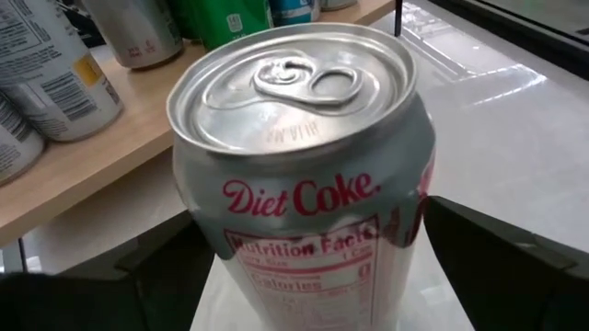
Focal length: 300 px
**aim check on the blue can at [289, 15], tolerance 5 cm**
Nope

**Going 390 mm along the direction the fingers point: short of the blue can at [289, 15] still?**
Nope

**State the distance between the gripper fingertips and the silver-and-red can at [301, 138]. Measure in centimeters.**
The silver-and-red can at [301, 138] is 5.6 cm away.

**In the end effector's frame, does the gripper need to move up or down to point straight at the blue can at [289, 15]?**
Move up.

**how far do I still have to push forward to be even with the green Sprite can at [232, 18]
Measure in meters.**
The green Sprite can at [232, 18]: 0.159 m.

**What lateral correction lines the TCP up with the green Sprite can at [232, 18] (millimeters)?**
Approximately 58 mm to the left.

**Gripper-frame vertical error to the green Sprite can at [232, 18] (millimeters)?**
Shift 82 mm up.

